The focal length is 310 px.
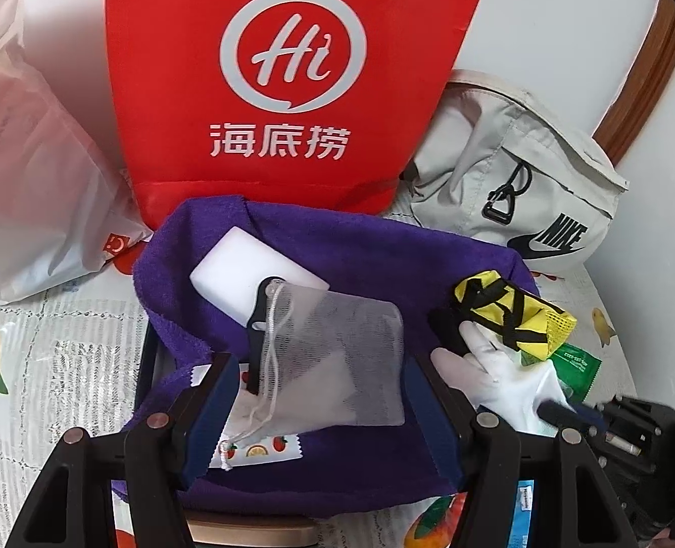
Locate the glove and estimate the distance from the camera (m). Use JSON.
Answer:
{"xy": [493, 367], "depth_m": 0.185}

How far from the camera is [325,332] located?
19.3 centimetres

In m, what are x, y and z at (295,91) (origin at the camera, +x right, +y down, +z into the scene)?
(-0.025, -0.114, 0.168)

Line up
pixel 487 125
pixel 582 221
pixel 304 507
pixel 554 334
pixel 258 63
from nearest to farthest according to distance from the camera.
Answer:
pixel 304 507 < pixel 258 63 < pixel 554 334 < pixel 487 125 < pixel 582 221

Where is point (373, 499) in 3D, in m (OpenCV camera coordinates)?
(0.021, 0.123, 0.135)

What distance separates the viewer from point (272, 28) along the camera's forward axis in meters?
0.128

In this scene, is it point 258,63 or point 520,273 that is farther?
point 520,273

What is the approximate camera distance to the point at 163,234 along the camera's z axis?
0.187 metres

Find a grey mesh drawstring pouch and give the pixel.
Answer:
(341,363)

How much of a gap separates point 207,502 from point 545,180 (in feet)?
1.169

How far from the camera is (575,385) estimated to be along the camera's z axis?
0.205 metres

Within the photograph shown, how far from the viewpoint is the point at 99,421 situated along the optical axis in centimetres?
14.1

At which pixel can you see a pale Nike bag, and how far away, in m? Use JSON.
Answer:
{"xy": [528, 180], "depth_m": 0.243}

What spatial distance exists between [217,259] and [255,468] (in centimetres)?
13.6

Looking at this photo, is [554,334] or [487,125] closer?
[554,334]

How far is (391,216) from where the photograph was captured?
1.075 ft

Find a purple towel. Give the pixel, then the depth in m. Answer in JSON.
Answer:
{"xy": [352, 240], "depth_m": 0.259}

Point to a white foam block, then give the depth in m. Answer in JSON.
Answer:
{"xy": [246, 266], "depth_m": 0.195}

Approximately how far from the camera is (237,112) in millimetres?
170

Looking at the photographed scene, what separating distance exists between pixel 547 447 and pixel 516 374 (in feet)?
0.424

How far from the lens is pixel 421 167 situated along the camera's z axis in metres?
0.268

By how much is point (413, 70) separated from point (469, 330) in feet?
0.626

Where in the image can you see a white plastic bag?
[13, 156]
